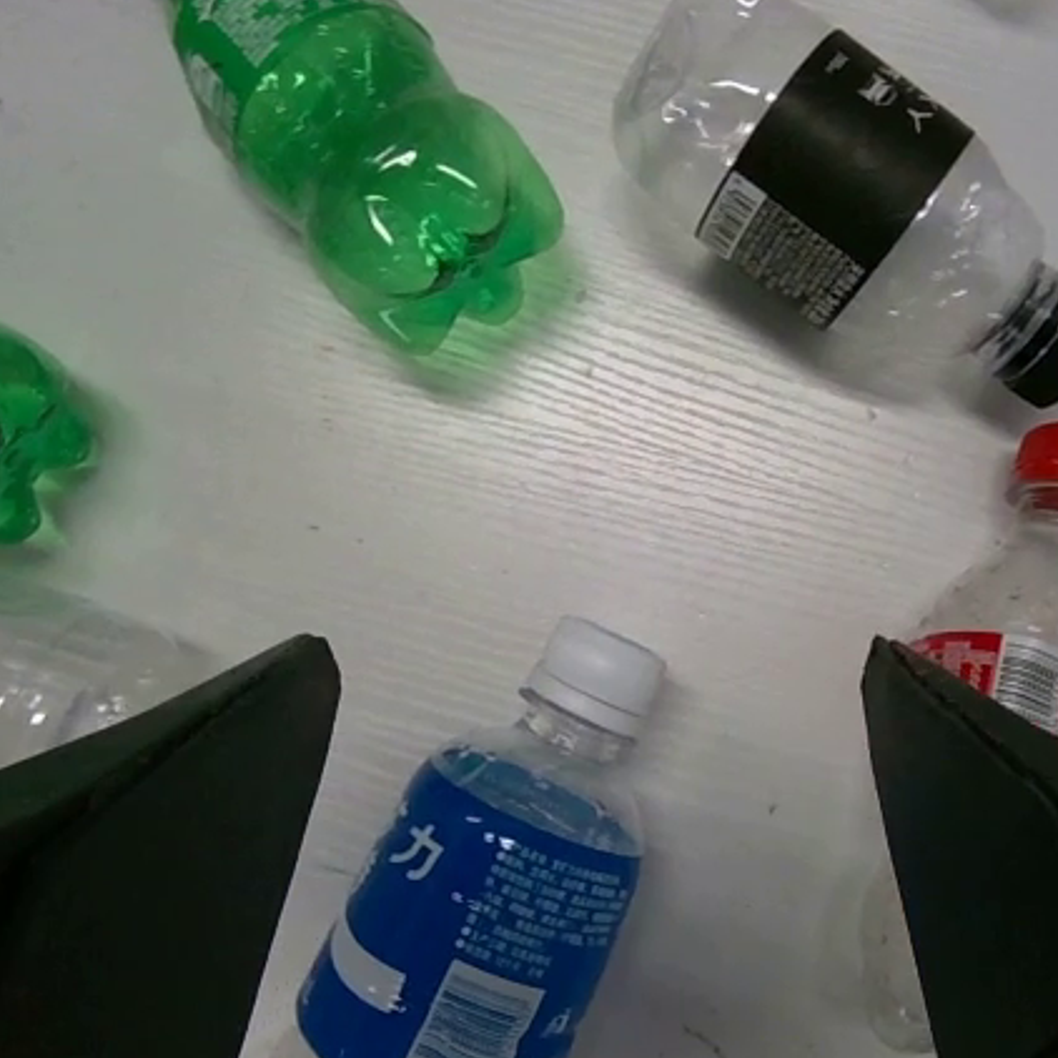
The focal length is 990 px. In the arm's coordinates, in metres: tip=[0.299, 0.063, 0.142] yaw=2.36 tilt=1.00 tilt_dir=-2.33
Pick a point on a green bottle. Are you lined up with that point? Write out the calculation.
Green bottle: pixel (414, 194)
Spot straight below the gripper: (628, 664)
Gap right in the image: about -0.049 m
Gap up in the image: about 0.109 m
Image right, in the arm's axes = (cos(yaw), sin(yaw)) = (cos(2.36), sin(2.36)) = (-0.710, 0.704)
Image up, in the arm's axes = (-sin(yaw), cos(yaw)) = (-0.704, -0.710)
Move = gap right * image right + gap up * image up = -0.049 * (-0.710, 0.704) + 0.109 * (-0.704, -0.710) = (-0.042, -0.112) m
New position = tip + move = (0.299, 0.063) + (-0.042, -0.112) = (0.257, -0.049) m
Distance to move = sqrt((-0.042)^2 + (-0.112)^2) = 0.120 m
Lined up (within 0.02 m)? 0.120 >= 0.02, so no
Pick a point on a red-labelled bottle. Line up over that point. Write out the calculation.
Red-labelled bottle: pixel (1054, 628)
Spot straight below the gripper: (628, 664)
Gap right in the image: about 0.100 m
Gap up in the image: about 0.009 m
Image right, in the arm's axes = (cos(yaw), sin(yaw)) = (cos(2.36), sin(2.36)) = (-0.710, 0.704)
Image up, in the arm's axes = (-sin(yaw), cos(yaw)) = (-0.704, -0.710)
Move = gap right * image right + gap up * image up = 0.100 * (-0.710, 0.704) + 0.009 * (-0.704, -0.710) = (-0.077, 0.064) m
New position = tip + move = (0.299, 0.063) + (-0.077, 0.064) = (0.222, 0.127) m
Distance to move = sqrt((-0.077)^2 + 0.064^2) = 0.100 m
Lined up already (within 0.02 m)? 0.100 >= 0.02, so no
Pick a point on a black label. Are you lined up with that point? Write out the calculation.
Black label: pixel (848, 156)
Spot straight below the gripper: (628, 664)
Gap right in the image: about 0.051 m
Gap up in the image: about 0.115 m
Image right, in the arm's axes = (cos(yaw), sin(yaw)) = (cos(2.36), sin(2.36)) = (-0.710, 0.704)
Image up, in the arm's axes = (-sin(yaw), cos(yaw)) = (-0.704, -0.710)
Move = gap right * image right + gap up * image up = 0.051 * (-0.710, 0.704) + 0.115 * (-0.704, -0.710) = (-0.117, -0.046) m
New position = tip + move = (0.299, 0.063) + (-0.117, -0.046) = (0.182, 0.017) m
Distance to move = sqrt((-0.117)^2 + (-0.046)^2) = 0.126 m
Lined up (within 0.02 m)? 0.126 >= 0.02, so no
